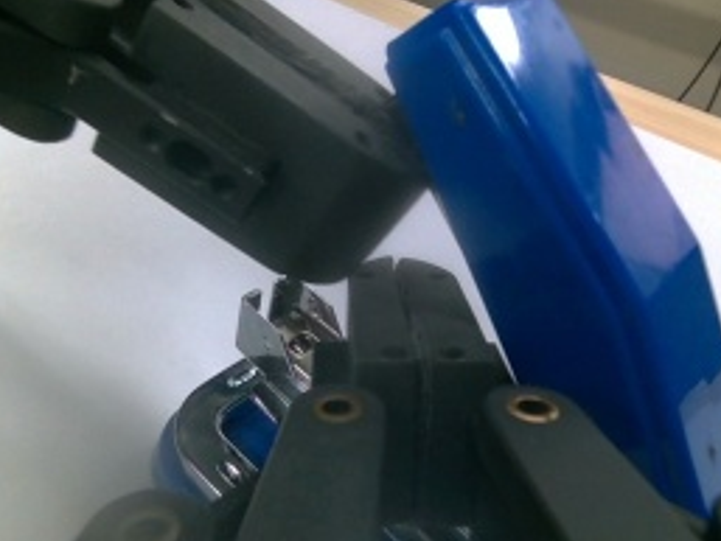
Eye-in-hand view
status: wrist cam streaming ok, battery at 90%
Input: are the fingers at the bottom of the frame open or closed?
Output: Closed
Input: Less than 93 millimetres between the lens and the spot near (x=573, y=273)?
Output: Yes
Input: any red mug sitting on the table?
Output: No, no mug there
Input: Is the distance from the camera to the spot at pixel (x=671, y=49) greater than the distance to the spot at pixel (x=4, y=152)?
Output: Yes
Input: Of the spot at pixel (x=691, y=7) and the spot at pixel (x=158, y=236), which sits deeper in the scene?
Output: The spot at pixel (x=691, y=7)
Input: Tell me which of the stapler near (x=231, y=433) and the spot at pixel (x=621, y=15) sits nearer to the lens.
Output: The stapler near (x=231, y=433)
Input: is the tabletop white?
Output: Yes, it's white
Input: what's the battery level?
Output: 90%
